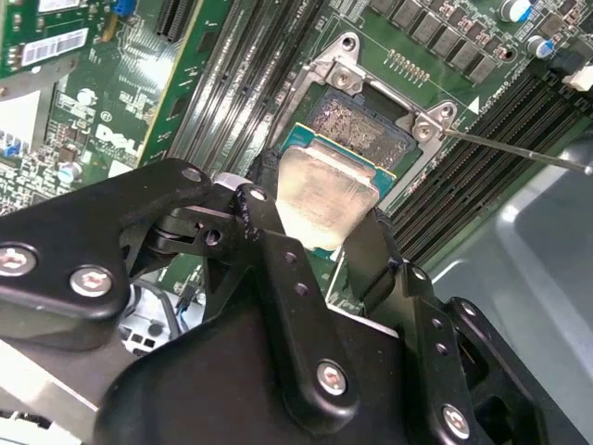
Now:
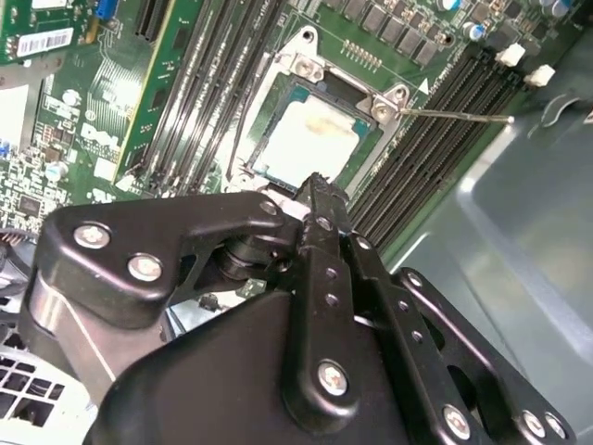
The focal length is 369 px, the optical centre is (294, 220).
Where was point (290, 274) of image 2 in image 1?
on the gripper
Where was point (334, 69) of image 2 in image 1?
[374, 81]
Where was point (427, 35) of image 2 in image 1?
[485, 48]
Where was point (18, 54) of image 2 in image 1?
[24, 63]
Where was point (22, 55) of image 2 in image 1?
[28, 63]
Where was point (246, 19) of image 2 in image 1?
[281, 22]
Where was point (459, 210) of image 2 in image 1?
[496, 239]
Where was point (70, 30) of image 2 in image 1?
[85, 30]
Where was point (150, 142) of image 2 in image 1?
[168, 148]
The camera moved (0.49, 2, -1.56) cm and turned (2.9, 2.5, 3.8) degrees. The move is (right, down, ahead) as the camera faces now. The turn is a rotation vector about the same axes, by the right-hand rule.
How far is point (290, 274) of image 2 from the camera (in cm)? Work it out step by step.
Match in image 1: it moves with the camera, so can't triangulate
Depth by eye ~ 9.7 cm
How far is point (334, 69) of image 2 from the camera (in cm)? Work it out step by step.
Match in image 1: (374, 81)
Lens distortion: small
Without the rotation = (374, 81) rotated by (-2.9, -2.5, -3.8) degrees = (348, 99)
Disparity in y = 99 - 69 = 30 px
Pixels from centre = 99 - 220 = -121 px
Depth = (focal length * move down - pixels from centre * move ahead) / disparity = (369 * 2 - (-121) * (-1.56)) / 30 = (738 - 188.76) / 30 = 549.24 / 30 = 18.3 cm
